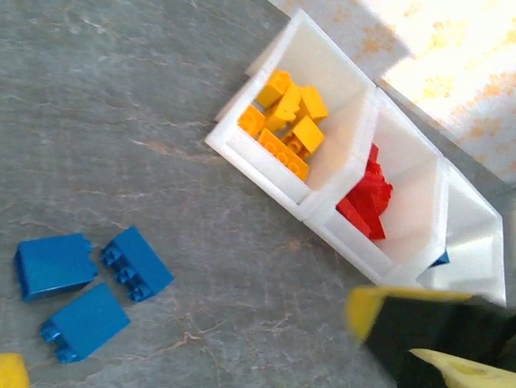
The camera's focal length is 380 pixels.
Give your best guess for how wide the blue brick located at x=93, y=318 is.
0.04 metres
